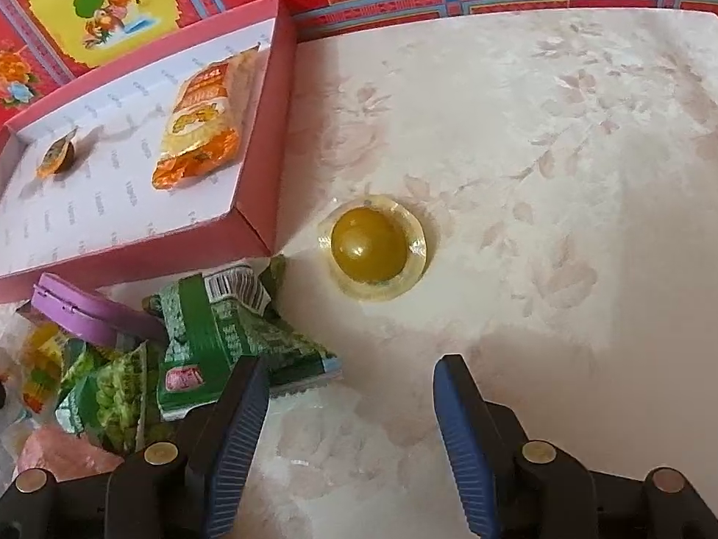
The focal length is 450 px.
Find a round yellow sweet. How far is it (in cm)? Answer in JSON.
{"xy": [371, 249], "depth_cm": 15.2}
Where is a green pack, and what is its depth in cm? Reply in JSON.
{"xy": [219, 315], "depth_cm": 12.7}
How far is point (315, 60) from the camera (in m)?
0.251
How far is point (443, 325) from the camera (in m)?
0.146
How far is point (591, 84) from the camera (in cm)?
17.9
